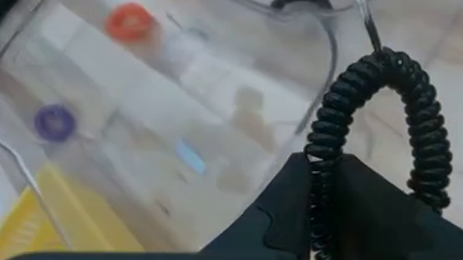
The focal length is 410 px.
Q1. To bring the black coil to the purple keychain, should the robot move it toward the left or the right side of the image?
A1. left

Q2. In screen terms, is the black coil up or down from the purple keychain?
A2. up

Q3. The purple keychain stays put; to reach it, must the black coil move farther from the camera or closer to it?
A3. farther

